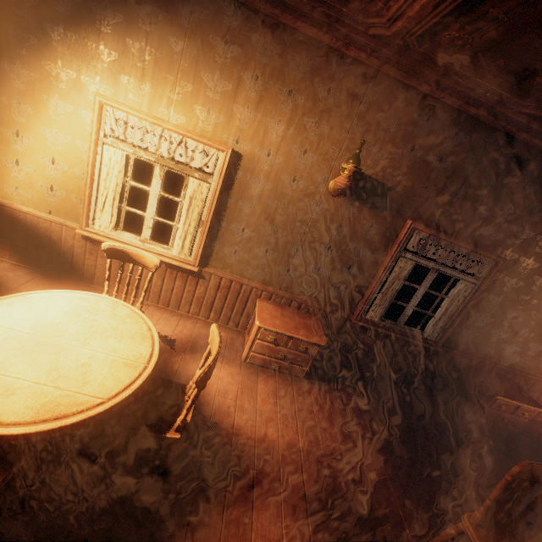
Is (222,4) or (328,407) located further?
(328,407)

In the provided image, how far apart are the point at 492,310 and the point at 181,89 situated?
5.28 meters

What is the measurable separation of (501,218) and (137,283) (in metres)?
4.67

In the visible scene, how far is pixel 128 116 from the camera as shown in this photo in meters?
3.05

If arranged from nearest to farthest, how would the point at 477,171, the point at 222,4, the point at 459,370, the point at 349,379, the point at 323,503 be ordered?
the point at 323,503
the point at 222,4
the point at 477,171
the point at 349,379
the point at 459,370

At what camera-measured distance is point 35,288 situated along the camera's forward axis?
3.49 meters

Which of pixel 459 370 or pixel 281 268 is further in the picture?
pixel 459 370

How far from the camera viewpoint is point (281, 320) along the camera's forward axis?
3.64m

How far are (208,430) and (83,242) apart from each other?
2.89m

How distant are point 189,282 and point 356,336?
2709mm

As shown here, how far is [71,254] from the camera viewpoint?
3691 mm

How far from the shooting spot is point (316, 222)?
11.9 ft

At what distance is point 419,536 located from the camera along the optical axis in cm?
248

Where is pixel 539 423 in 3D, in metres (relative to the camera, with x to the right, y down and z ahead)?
(5.03, 2.85, 5.09)

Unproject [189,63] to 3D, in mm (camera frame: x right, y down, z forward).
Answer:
(-876, -2230, 2906)

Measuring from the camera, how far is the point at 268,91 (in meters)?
3.02

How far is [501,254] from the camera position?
3.84 metres

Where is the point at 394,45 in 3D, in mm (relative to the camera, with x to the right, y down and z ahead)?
(1252, -2293, 2754)

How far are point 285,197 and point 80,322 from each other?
256 cm

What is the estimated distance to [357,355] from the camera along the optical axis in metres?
4.46

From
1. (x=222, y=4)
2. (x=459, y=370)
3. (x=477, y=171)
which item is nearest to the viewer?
(x=222, y=4)

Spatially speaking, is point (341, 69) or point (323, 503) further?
point (341, 69)

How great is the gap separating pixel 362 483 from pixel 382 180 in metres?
3.40
